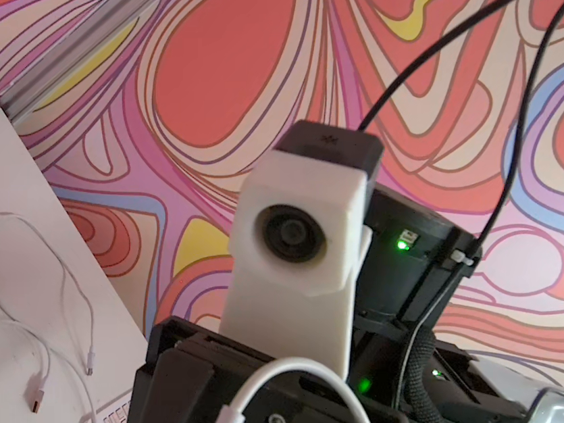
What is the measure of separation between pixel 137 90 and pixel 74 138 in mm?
120

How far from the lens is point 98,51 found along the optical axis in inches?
25.73

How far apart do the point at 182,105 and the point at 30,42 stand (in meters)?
0.225

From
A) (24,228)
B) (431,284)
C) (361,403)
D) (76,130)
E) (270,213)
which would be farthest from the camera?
(76,130)

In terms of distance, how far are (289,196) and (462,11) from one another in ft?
2.028

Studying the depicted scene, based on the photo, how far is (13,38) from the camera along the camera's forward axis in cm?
53.8

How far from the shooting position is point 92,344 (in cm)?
43.9

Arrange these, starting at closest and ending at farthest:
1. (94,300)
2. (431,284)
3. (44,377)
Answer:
1. (431,284)
2. (44,377)
3. (94,300)

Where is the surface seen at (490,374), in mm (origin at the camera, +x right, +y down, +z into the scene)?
(129, 101, 329)

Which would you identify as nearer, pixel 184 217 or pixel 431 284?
pixel 431 284

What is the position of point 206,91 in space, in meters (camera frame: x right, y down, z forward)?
(-0.113, -0.161, 0.667)

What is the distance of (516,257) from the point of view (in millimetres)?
701

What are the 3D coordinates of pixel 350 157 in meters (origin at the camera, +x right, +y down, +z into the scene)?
(0.019, -0.015, 0.155)

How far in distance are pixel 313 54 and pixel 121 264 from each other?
15.52 inches

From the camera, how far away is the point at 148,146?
666 mm

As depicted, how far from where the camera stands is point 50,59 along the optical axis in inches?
24.69

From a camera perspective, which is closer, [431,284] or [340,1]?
[431,284]

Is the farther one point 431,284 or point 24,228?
point 24,228

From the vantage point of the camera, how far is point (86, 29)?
632 millimetres

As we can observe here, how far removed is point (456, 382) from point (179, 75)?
53.0 cm

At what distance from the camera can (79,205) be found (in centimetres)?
66.5

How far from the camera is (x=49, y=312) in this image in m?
0.414

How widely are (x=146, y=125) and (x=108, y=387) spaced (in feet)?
1.220
